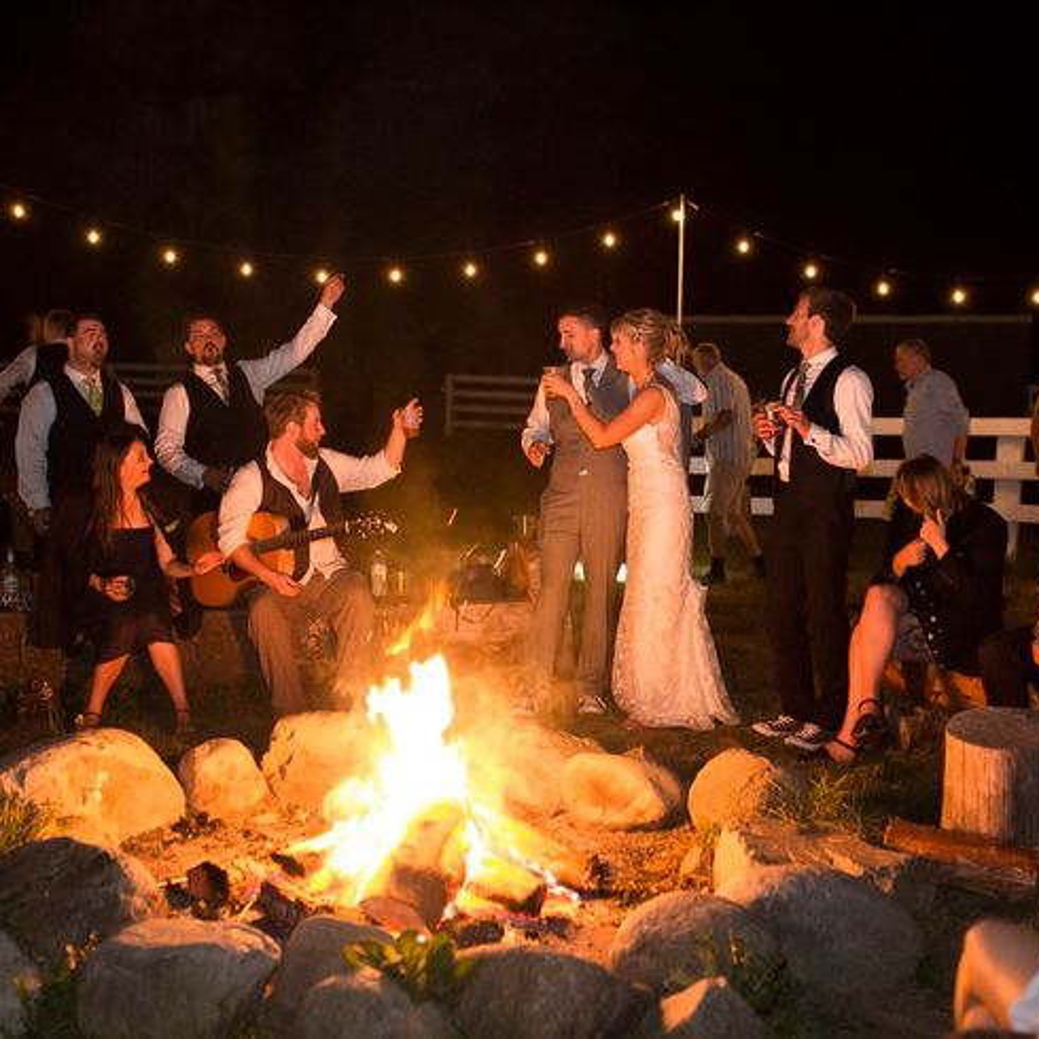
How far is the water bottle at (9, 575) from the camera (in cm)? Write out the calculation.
Edge pixels: (10, 549), (16, 610)
Actual size ≈ 31.9 cm
Size in the image = √((16 − 10)² + (610 − 549)²) = 61 px
Focal length ≈ 1540 px
Depth = focal length × actual size ÷ size in the image = 1540 × 31.9 ÷ 61 = 805.3 cm
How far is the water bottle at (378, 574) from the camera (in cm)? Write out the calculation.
Edge pixels: (378, 550), (380, 598)
Actual size ≈ 26.6 cm
Size in the image = √((380 − 378)² + (598 − 550)²) = 48 px
Depth = focal length × actual size ÷ size in the image = 1540 × 26.6 ÷ 48 = 853.4 cm
